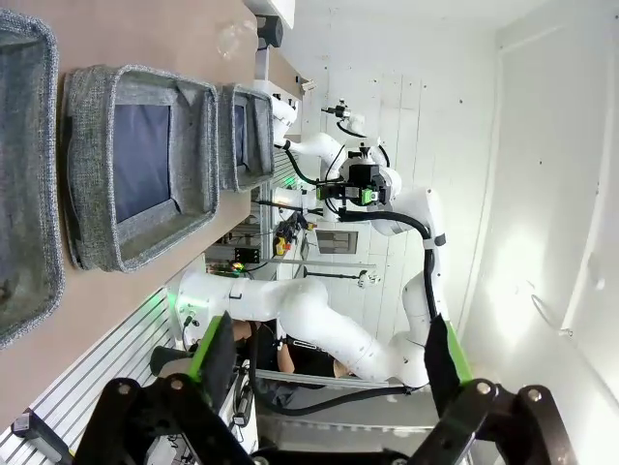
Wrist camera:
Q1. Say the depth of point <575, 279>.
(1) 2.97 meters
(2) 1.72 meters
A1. 2

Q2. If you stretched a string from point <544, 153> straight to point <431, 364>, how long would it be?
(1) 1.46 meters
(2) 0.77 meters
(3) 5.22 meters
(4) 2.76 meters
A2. 4

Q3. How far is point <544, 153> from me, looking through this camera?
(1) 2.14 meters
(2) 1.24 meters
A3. 1

